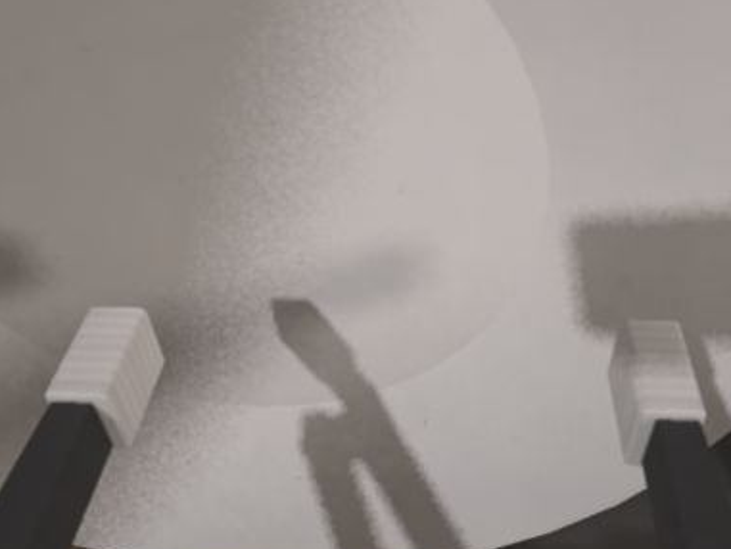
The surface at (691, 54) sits 0.107 m from the camera.
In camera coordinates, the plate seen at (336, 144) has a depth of 0.136 m.
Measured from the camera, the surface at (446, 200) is 0.142 m away.
